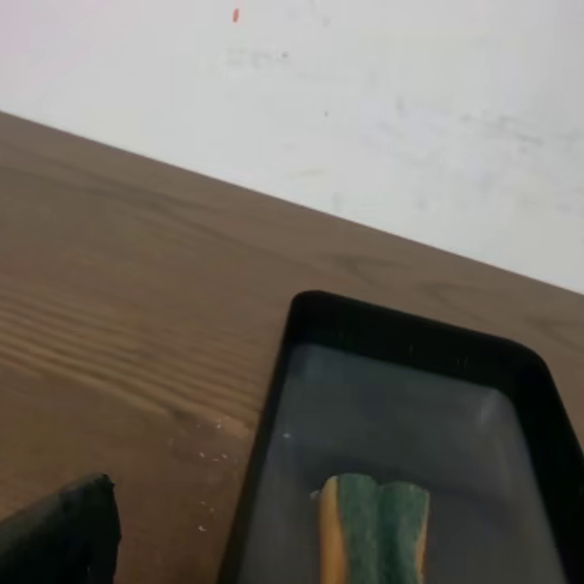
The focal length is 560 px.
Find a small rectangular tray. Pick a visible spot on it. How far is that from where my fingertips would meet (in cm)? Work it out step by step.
Where the fingertips would meet: pixel (354, 507), depth: about 9.5 cm
Small rectangular tray: pixel (413, 401), depth: about 38.7 cm
Ahead = object depth - fingertip depth = 38.7 - 9.5 = 29.2 cm
Right of the fingertips: about 3.8 cm
Down from the fingertips: about 3.0 cm
Straight-line distance = sqrt(ahead^2 + right^2 + down^2) = sqrt(29.2^2 + 3.8^2 + 3.0^2) = 29.6 cm
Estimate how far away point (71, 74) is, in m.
0.562
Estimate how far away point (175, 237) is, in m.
0.482
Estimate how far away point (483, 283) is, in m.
0.578
